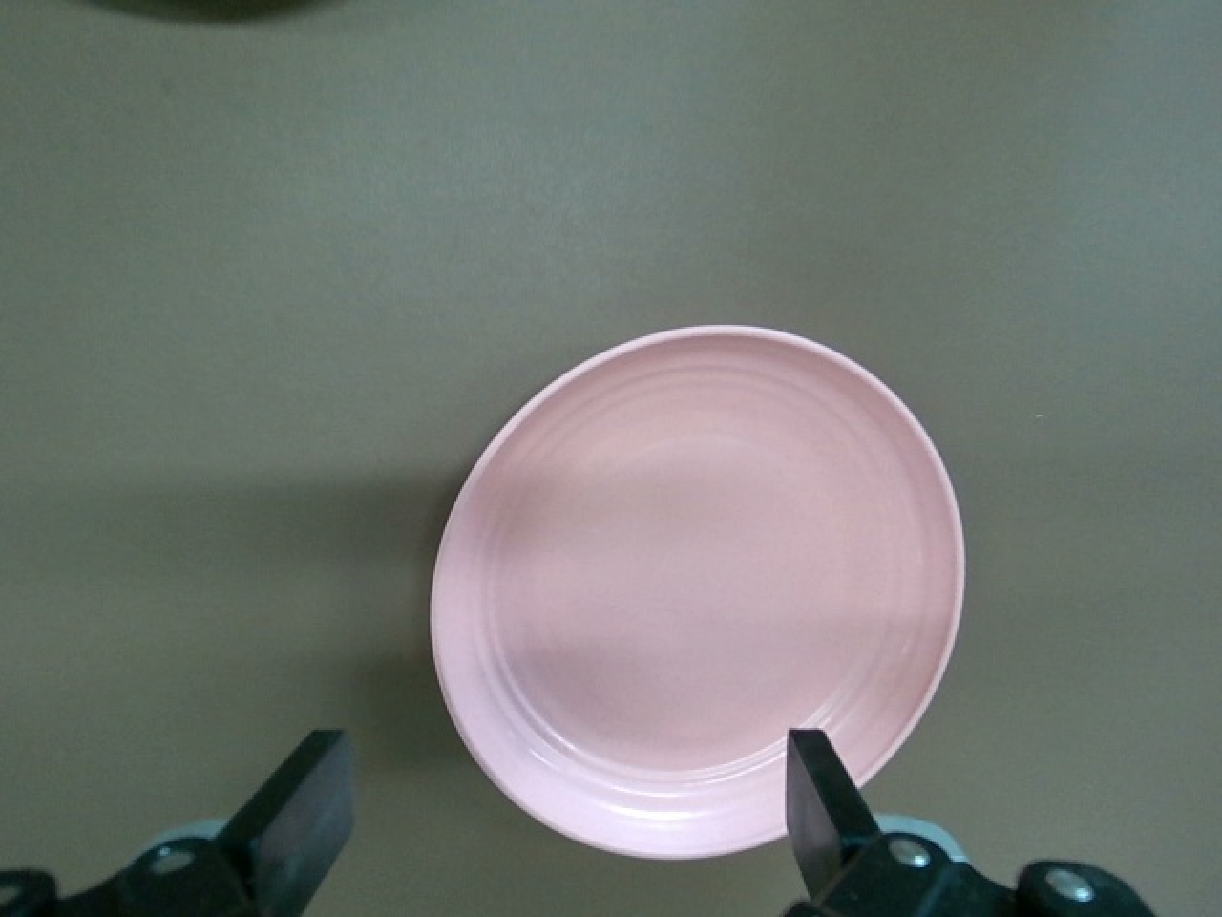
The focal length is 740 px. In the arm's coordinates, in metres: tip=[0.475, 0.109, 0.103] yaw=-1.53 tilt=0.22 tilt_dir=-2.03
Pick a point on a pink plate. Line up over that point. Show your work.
Pink plate: at (701, 554)
Where the gripper would land: (531, 582)
Offset right in the image: about 0.065 m
Offset up in the image: about 0.004 m
Image right, in the arm's axes = (cos(yaw), sin(yaw)) = (cos(-1.53), sin(-1.53)) = (0.041, -0.999)
Image up, in the arm's axes = (-sin(yaw), cos(yaw)) = (0.999, 0.041)
Move = offset right * image right + offset up * image up = 0.065 * (0.041, -0.999) + 0.004 * (0.999, 0.041) = (0.007, -0.065) m
Target = tip + move = (0.475, 0.109) + (0.007, -0.065) = (0.482, 0.044) m
Length of the move = sqrt(0.007^2 + (-0.065)^2) = 0.065 m
Already lined up (within 0.02 m)? 0.065 >= 0.02, so no
